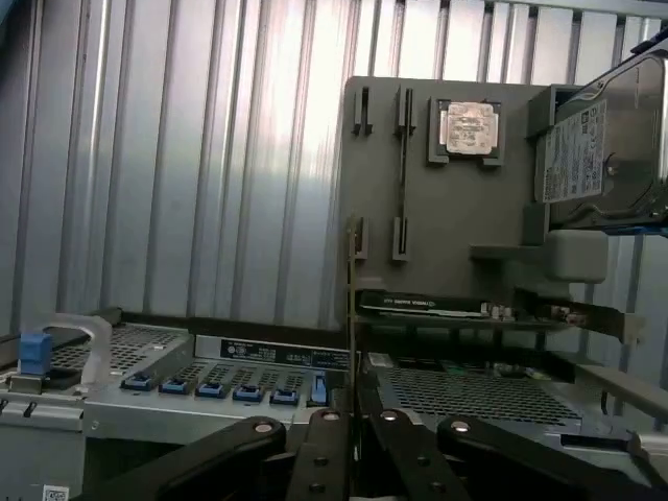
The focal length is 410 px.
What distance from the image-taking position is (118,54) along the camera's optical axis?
0.362 m

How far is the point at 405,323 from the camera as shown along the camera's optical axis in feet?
0.967

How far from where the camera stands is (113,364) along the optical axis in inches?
10.21

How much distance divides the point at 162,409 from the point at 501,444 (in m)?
0.170

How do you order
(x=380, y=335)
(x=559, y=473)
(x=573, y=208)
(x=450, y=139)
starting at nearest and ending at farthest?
(x=559, y=473)
(x=573, y=208)
(x=450, y=139)
(x=380, y=335)

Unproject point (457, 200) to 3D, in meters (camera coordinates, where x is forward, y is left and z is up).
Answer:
(0.357, -0.108, 0.047)

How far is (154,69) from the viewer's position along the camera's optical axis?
1.190 feet

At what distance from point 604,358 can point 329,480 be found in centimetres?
39.3

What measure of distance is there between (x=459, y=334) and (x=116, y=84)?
1.253 ft

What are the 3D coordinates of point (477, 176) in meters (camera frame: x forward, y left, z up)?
(0.356, -0.126, 0.068)

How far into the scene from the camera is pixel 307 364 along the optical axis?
353 millimetres

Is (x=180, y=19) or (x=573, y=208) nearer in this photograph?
(x=573, y=208)

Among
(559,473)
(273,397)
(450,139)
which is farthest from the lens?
(450,139)

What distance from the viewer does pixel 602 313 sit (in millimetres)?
264

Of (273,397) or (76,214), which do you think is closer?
(273,397)

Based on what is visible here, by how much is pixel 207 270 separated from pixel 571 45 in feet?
1.261

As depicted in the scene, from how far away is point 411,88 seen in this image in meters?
0.356

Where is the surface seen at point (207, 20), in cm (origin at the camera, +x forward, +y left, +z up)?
(36.3, 11.2, 21.0)

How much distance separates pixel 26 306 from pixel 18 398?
192 mm

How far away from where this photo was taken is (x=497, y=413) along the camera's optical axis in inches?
9.56

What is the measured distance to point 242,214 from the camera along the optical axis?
36.3 centimetres

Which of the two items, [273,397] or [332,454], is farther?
[273,397]

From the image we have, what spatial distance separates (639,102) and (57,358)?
38.6 cm
